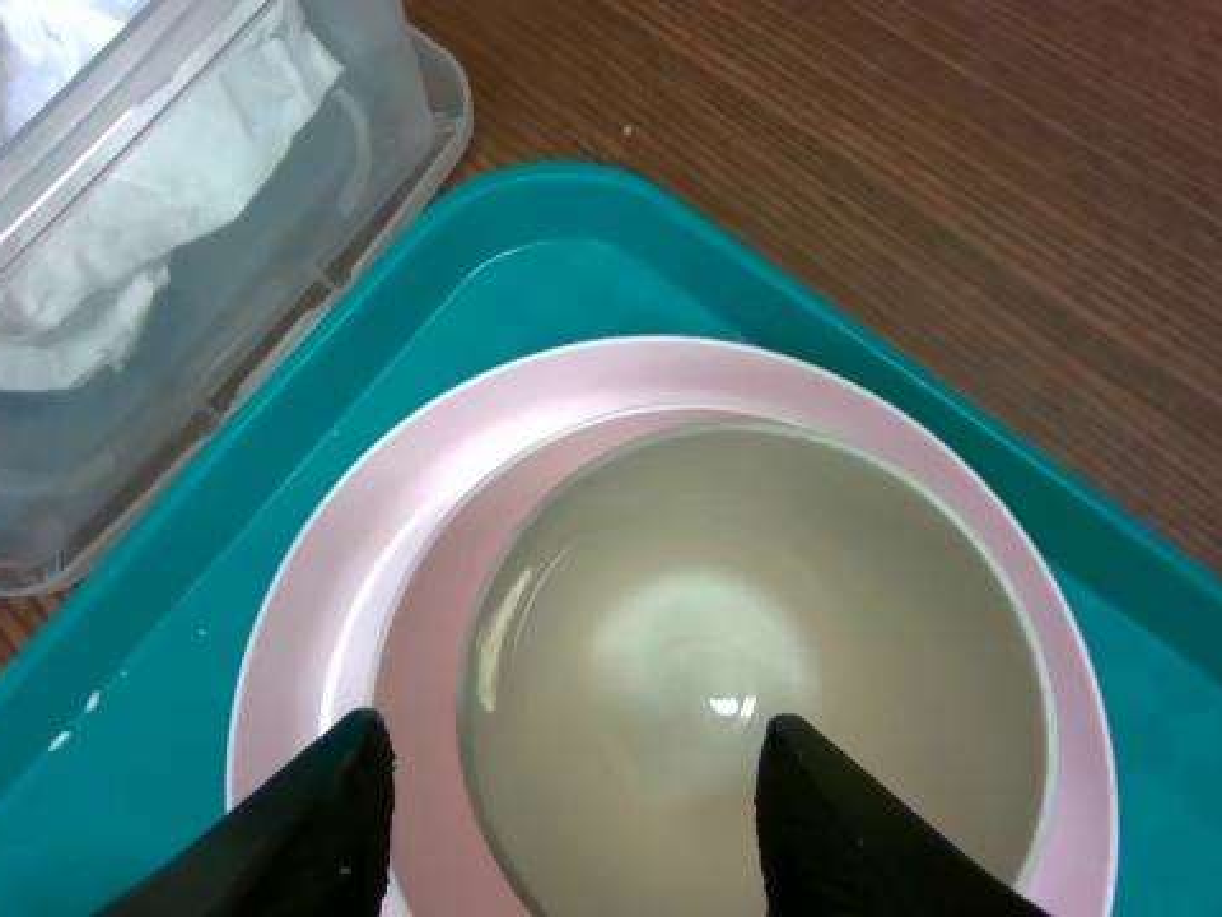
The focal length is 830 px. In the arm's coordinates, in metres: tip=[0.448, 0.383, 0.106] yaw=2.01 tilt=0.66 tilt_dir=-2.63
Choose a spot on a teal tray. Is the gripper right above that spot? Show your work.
Teal tray: at (59, 793)
Spot straight below the gripper: (594, 706)
Error right in the image ≈ -0.133 m
Error up in the image ≈ -0.024 m
Image right, in the arm's axes = (cos(yaw), sin(yaw)) = (cos(2.01), sin(2.01)) = (-0.425, 0.905)
Image up, in the arm's axes = (-sin(yaw), cos(yaw)) = (-0.905, -0.425)
Move = error right * image right + error up * image up = -0.133 * (-0.425, 0.905) + (-0.024) * (-0.905, -0.425) = (0.078, -0.110) m
Goal = tip + move = (0.448, 0.383) + (0.078, -0.110) = (0.526, 0.273) m
Distance to move = sqrt(0.078^2 + (-0.110)^2) = 0.135 m
Lined up (within 0.02 m)? 0.135 >= 0.02, so no
